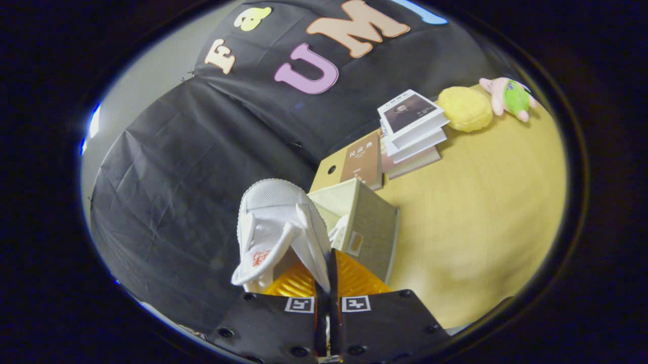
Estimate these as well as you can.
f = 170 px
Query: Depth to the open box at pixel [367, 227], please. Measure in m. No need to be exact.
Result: That's 0.28 meters.
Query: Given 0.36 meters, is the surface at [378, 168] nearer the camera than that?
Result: no
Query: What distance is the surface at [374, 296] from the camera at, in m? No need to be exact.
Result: Roughly 0.07 meters.
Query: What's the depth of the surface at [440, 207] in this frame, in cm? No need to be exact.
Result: Its depth is about 30 centimeters.
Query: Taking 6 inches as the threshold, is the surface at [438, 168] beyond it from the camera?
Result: yes
